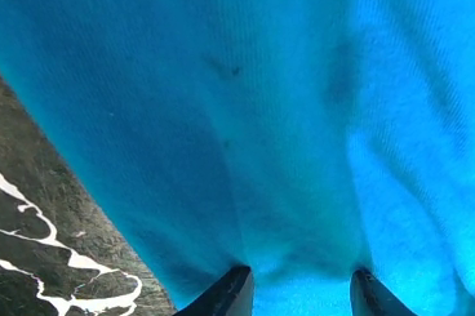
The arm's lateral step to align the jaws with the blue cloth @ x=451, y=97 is 3 centimetres right.
